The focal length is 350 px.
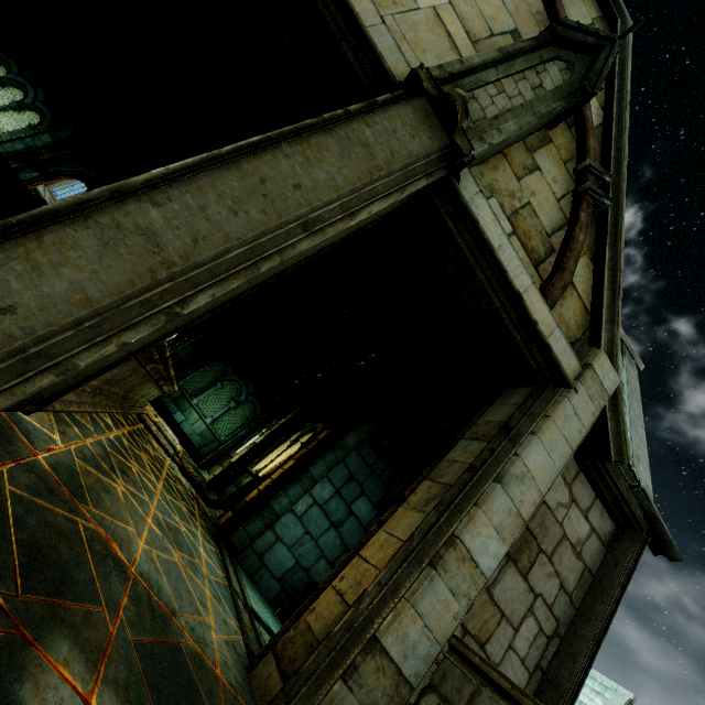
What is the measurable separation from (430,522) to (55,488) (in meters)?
2.65

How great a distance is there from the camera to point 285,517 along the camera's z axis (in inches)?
245

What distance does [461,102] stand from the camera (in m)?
3.12

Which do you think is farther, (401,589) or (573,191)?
(573,191)

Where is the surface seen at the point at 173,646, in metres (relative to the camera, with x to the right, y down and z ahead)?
(-0.98, 1.61, 1.94)

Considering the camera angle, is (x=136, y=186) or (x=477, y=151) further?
(x=477, y=151)

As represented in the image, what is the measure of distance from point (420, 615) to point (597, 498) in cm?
336

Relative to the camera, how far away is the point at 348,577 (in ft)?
10.00

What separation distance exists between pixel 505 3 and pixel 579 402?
5.66m

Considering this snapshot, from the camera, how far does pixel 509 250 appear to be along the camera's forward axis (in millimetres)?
3865

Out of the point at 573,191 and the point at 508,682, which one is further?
the point at 573,191

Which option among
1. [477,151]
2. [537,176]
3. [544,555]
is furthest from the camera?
[537,176]

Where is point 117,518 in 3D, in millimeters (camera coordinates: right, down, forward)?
(-1648, 1162, 2471)

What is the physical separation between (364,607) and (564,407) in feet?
9.15

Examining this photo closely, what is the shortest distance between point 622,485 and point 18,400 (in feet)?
20.0

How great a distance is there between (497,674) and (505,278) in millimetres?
3248

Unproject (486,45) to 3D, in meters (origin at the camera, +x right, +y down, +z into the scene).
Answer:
(1.78, -4.09, 4.70)

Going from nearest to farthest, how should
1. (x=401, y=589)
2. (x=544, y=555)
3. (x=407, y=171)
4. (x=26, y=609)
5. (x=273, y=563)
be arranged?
(x=26, y=609), (x=401, y=589), (x=407, y=171), (x=544, y=555), (x=273, y=563)

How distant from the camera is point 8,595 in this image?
1.15 m

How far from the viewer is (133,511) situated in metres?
2.90

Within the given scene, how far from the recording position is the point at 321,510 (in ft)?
21.3

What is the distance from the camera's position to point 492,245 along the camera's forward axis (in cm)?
367

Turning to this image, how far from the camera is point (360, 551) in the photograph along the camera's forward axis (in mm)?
3266
